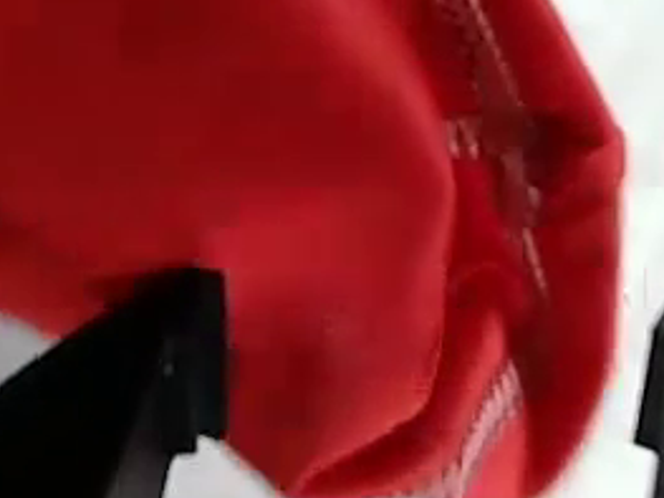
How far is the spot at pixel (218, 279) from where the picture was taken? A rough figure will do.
0.13 metres.

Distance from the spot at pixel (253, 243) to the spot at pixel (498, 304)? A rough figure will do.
0.03 metres.

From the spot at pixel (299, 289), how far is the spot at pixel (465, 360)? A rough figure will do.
0.02 metres.

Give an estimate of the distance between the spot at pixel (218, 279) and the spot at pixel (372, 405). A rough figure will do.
0.02 metres.

